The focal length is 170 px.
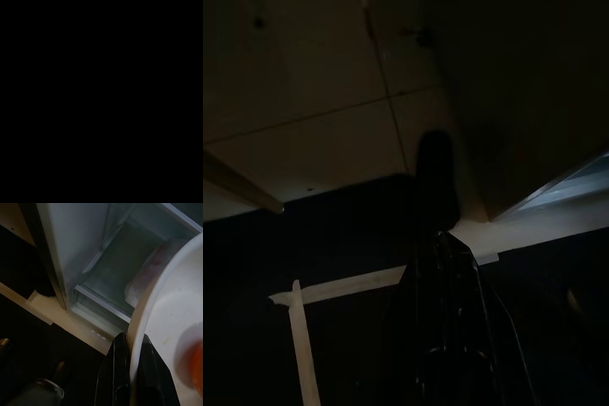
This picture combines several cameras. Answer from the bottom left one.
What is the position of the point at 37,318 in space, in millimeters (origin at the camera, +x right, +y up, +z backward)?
(-227, -50, -628)

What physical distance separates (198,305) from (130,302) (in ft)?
0.698

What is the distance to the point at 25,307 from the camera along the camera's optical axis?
0.631m

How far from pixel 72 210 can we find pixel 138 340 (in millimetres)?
126

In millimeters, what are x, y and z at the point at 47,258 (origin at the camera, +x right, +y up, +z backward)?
(-63, 54, -205)

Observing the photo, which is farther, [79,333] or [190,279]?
[79,333]

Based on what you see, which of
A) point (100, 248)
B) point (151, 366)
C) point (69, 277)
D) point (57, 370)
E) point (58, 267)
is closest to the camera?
point (151, 366)

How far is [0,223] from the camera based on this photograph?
2.115 ft

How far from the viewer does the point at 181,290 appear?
130 mm

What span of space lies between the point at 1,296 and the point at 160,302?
2.118ft

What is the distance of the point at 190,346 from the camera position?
141mm

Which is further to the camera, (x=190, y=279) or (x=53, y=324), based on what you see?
(x=53, y=324)

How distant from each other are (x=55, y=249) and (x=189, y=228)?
0.147m

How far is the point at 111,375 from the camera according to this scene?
0.071m

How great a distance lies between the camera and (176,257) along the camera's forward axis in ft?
0.237

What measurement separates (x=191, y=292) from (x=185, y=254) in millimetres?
71

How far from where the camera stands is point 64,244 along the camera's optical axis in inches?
6.96

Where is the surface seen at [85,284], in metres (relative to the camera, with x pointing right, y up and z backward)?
(-0.035, 0.043, -0.377)

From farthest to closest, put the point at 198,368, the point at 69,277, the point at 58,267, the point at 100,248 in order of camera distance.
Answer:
the point at 100,248
the point at 69,277
the point at 58,267
the point at 198,368

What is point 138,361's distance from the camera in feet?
0.240

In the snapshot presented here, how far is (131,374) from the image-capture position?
0.237ft

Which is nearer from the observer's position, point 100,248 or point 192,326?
point 192,326

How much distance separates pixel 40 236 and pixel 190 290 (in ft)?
0.463
